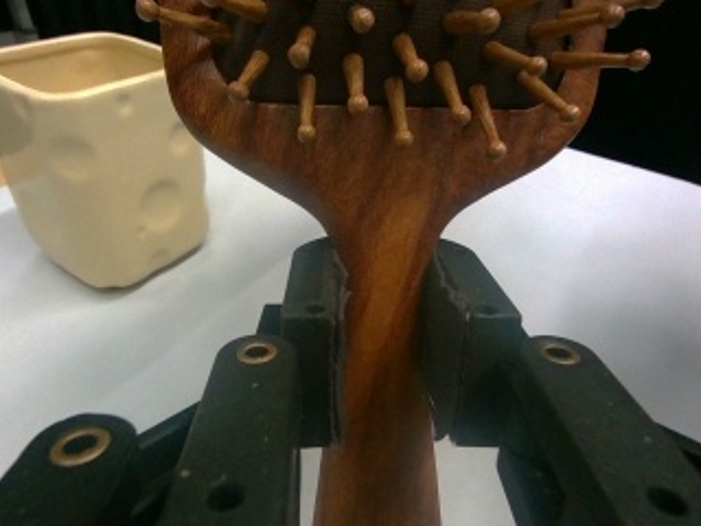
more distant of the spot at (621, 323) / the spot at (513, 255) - the spot at (513, 255)
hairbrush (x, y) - (386, 198)
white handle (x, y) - no white handle visible
